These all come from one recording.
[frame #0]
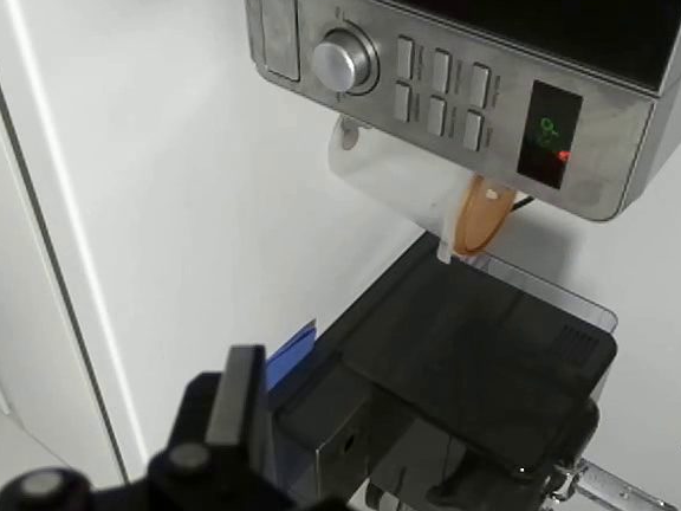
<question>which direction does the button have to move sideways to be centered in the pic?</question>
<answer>Left</answer>
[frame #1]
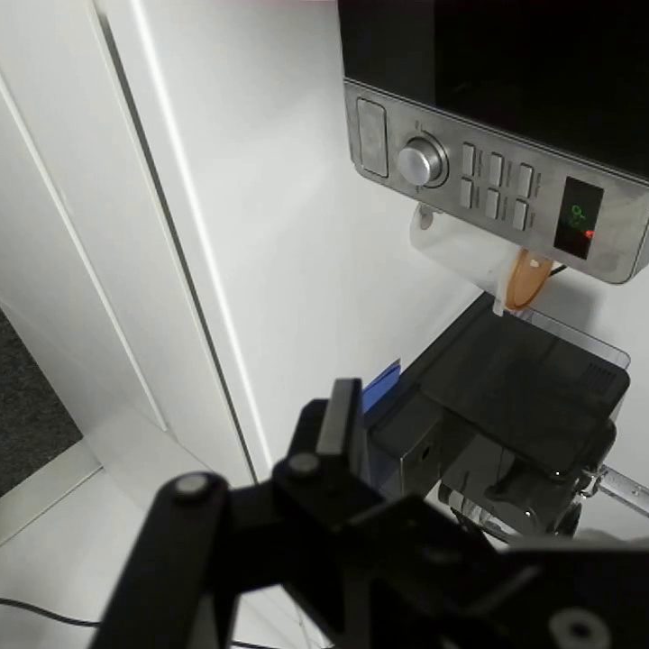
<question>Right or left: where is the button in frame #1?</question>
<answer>Right</answer>
